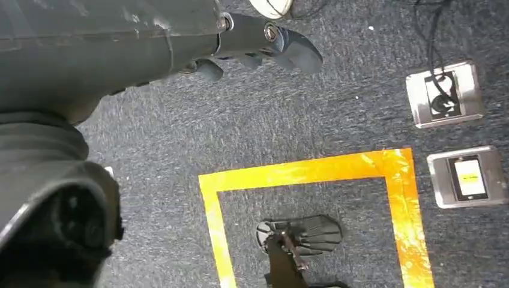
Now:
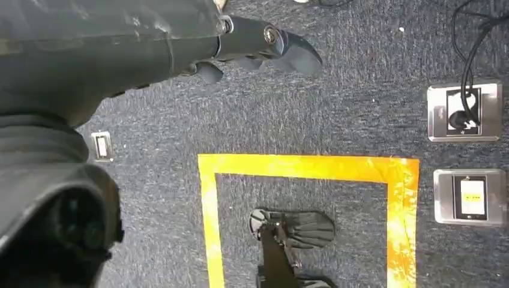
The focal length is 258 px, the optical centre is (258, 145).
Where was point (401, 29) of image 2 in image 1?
[371, 27]
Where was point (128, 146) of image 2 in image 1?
[130, 177]
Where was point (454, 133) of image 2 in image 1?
[439, 117]
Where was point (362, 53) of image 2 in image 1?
[338, 55]
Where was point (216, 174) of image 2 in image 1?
[218, 192]
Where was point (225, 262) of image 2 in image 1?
[239, 282]
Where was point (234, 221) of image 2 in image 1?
[241, 237]
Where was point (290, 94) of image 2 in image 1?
[277, 104]
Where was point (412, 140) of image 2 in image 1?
[401, 130]
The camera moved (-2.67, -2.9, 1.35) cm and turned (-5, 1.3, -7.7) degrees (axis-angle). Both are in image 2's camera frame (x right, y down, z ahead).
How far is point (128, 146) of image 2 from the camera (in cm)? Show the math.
Match in image 1: (130, 177)
Lens distortion: small
Corrected for the turn = (130, 177) rotated by (5, -1.3, 7.7) degrees = (122, 137)
Parallax in y = 137 - 146 = -9 px, too small to triangulate
Depth by eye ≈ 90.6 cm
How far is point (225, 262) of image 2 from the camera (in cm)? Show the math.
Match in image 1: (239, 282)
Lens distortion: small
Corrected for the turn = (239, 282) rotated by (5, -1.3, 7.7) degrees = (218, 251)
Parallax in y = 251 - 262 = -11 px
Pixels from centre = 251 - 145 = 106 px
Depth = (focal length · move down - pixels from centre · move ahead) / parallax = (258 · (-2.9) - 106 · 1.35) / (-11) = (-748.2 - 143.1) / (-11) = -891.3 / (-11) = 81.0 cm
